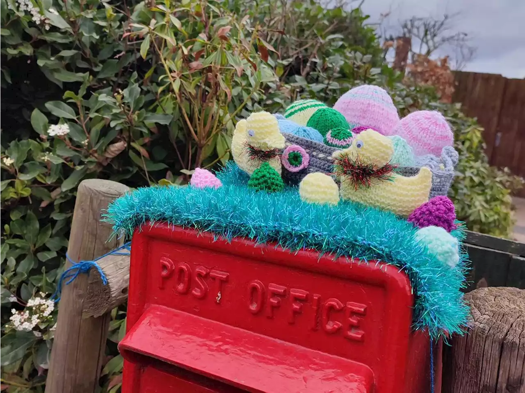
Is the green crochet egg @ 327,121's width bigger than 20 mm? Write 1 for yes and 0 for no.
1
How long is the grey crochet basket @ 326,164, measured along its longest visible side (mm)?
202 mm
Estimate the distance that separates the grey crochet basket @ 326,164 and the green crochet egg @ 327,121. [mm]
67 mm
